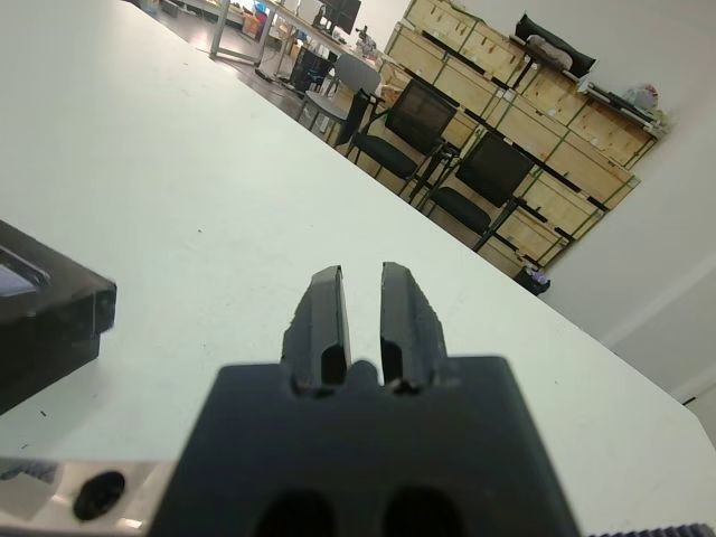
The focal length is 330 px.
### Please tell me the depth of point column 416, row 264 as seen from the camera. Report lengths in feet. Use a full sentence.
Looking through the camera, point column 416, row 264 is about 1.5 feet away.

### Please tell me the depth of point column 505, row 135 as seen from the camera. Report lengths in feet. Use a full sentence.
Looking through the camera, point column 505, row 135 is about 9.0 feet away.

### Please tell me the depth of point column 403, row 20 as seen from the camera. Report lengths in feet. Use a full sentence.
Looking through the camera, point column 403, row 20 is about 9.1 feet away.

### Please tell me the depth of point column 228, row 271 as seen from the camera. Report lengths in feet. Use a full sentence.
Looking through the camera, point column 228, row 271 is about 0.9 feet away.

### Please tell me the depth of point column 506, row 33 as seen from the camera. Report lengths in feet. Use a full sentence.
Looking through the camera, point column 506, row 33 is about 8.6 feet away.

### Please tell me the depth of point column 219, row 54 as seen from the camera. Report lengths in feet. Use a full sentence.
Looking through the camera, point column 219, row 54 is about 10.9 feet away.

